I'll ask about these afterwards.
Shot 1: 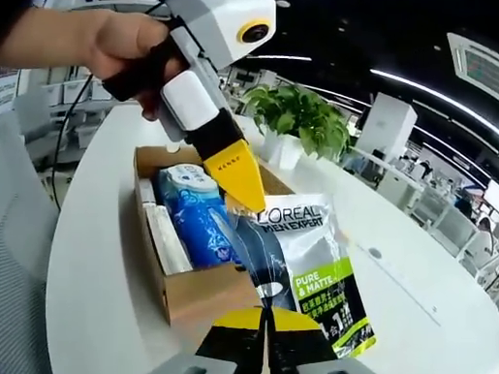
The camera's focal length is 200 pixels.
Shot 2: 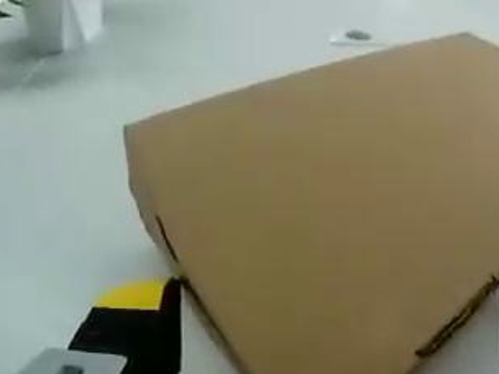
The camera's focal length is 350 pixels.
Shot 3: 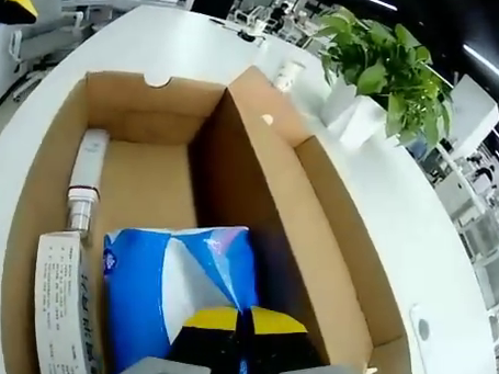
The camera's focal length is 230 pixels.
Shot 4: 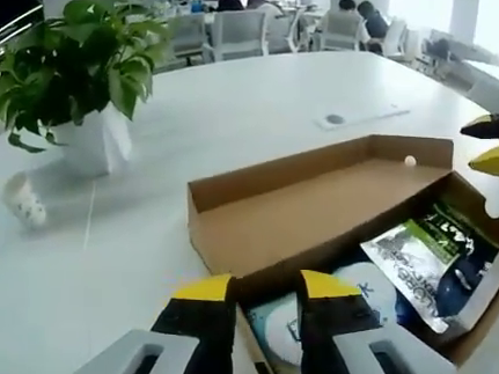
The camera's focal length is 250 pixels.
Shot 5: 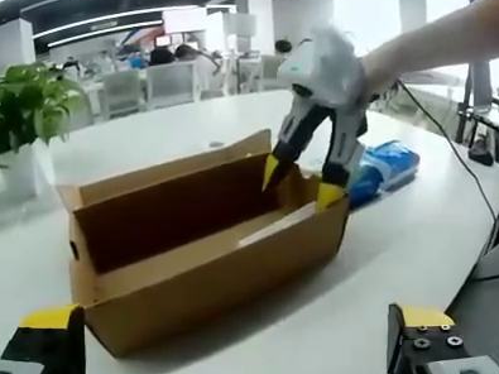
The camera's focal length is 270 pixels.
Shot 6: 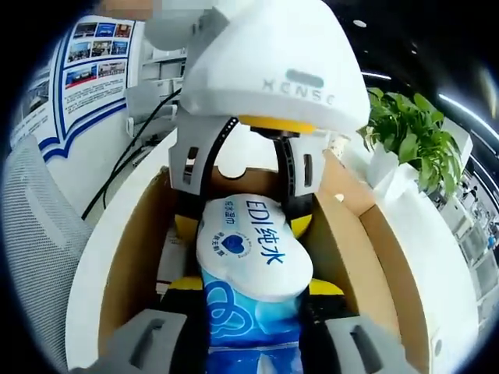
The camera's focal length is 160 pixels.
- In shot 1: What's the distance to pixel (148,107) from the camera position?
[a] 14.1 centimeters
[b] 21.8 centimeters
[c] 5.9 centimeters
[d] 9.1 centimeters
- a
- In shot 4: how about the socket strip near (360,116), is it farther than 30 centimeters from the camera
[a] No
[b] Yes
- b
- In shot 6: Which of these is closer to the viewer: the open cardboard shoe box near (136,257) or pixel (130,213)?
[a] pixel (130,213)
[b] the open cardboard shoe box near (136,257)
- b
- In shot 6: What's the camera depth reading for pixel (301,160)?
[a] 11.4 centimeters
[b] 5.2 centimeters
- a
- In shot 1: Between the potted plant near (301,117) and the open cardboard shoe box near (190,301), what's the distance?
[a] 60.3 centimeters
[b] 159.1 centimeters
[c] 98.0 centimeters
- a
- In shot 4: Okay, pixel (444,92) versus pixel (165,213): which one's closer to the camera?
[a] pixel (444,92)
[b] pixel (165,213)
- b
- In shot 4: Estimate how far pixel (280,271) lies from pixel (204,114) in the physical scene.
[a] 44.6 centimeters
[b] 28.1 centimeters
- a
